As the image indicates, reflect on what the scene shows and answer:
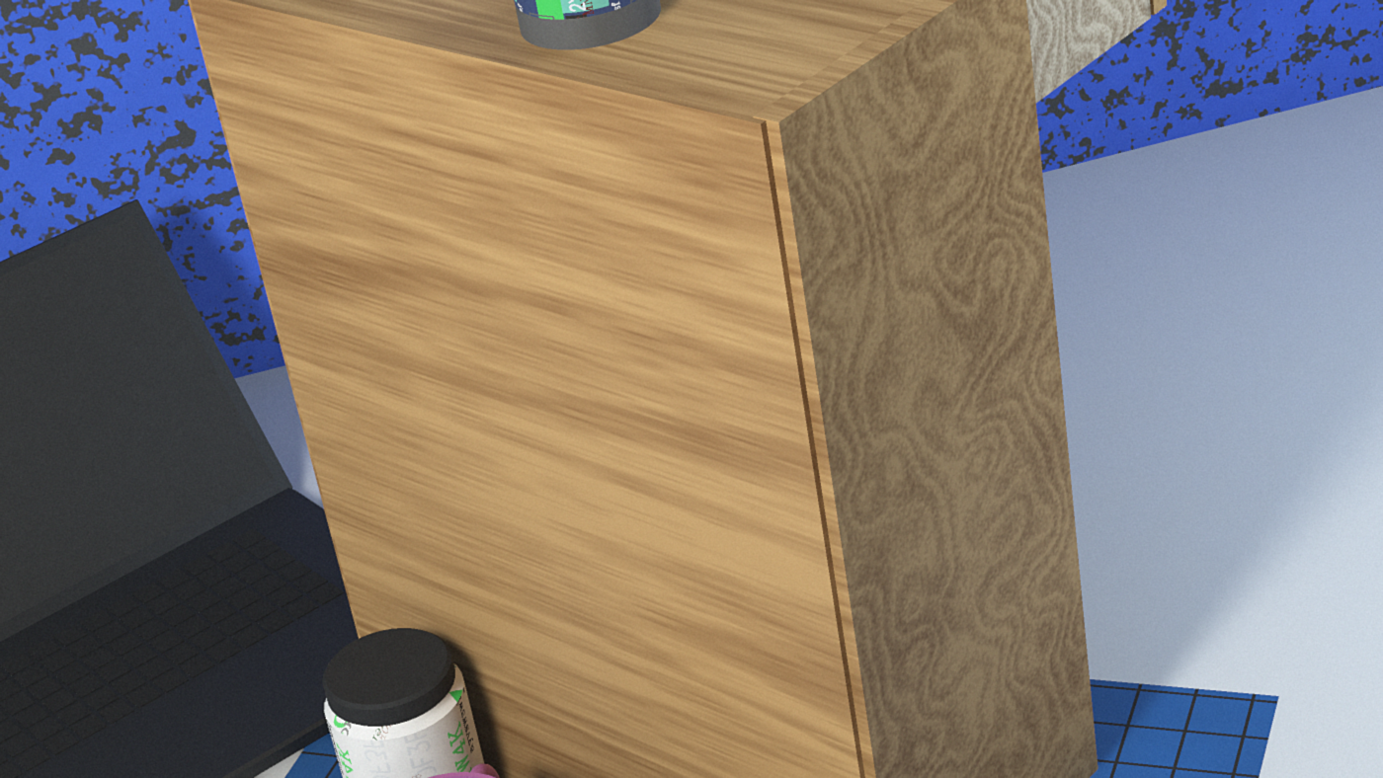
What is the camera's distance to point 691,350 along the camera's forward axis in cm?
121.9

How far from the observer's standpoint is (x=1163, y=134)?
81.40 inches

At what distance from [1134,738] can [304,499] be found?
0.602 metres

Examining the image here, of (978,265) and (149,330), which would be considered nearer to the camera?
(978,265)

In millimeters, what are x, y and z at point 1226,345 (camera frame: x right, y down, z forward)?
(358, -29, 1811)

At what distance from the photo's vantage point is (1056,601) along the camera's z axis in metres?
1.386

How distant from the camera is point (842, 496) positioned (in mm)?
1215

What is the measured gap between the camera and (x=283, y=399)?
193.9 centimetres

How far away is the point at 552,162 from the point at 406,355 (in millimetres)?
195

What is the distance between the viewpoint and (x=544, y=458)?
133.7cm

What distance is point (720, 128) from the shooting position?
1.133 meters

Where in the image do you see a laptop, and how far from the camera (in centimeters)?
(146, 532), 176.3 centimeters

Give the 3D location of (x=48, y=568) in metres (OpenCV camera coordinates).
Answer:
(-0.411, 0.115, 1.730)

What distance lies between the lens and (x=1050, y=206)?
2.010m

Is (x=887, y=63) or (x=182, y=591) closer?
(x=887, y=63)

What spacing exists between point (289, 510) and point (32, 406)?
179 millimetres

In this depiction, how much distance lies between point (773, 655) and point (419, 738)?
0.785 ft

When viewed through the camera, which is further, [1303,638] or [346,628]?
[346,628]
